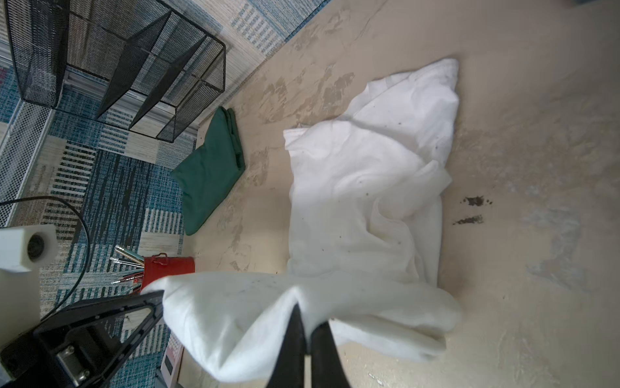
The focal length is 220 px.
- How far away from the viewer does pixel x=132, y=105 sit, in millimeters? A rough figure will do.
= 679
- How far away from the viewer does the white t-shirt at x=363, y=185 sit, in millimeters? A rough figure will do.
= 275
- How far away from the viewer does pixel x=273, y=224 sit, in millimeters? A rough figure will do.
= 405
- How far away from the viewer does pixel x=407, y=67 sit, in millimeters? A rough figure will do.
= 286
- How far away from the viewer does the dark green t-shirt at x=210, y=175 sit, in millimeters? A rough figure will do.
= 580
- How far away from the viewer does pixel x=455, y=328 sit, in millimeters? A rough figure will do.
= 203
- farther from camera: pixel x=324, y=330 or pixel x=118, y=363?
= pixel x=118, y=363
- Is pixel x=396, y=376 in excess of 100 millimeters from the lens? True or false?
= True
